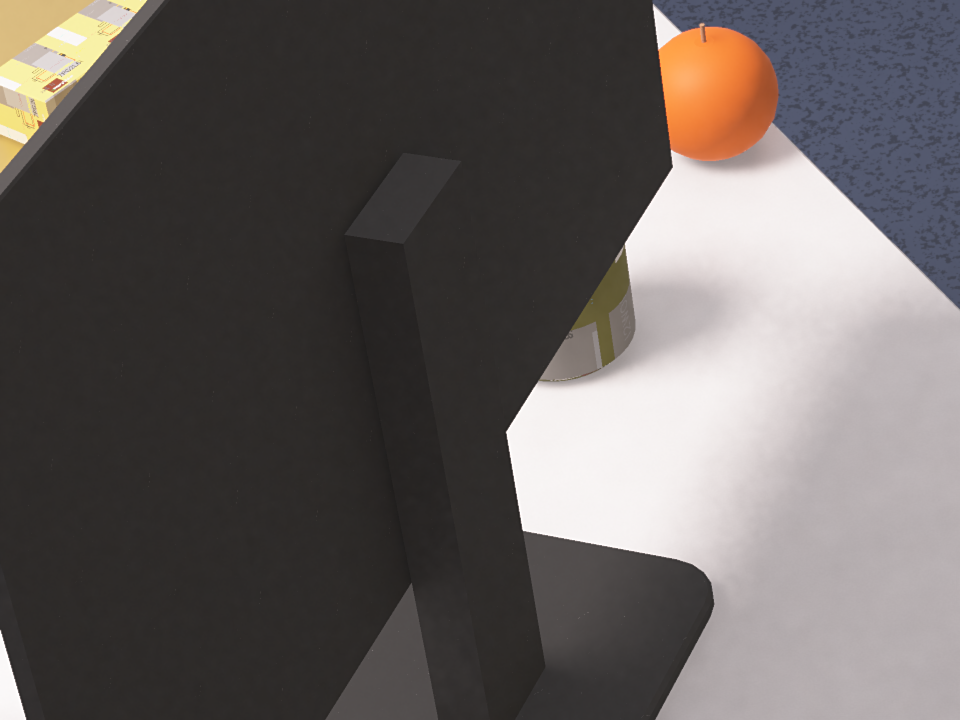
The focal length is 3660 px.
The 3D distance between the surface at column 718, row 182 and the surface at column 569, row 642 comes to 0.36 m.
Measured point to point, the surface at column 204, row 493 and the surface at column 563, row 544 are 0.36 m apart.
The camera sees the surface at column 563, row 544 at a depth of 1.65 m.
Along the camera's viewing axis, the surface at column 151, row 615 is 1.30 m out.
Looking at the surface at column 718, row 182 and the surface at column 551, row 72, the one further back is the surface at column 718, row 182.
Depth-wise, of the surface at column 204, row 493 and the surface at column 569, row 642, the nearer is the surface at column 204, row 493.
The surface at column 538, row 674 lies at roughly 1.58 m from the camera.
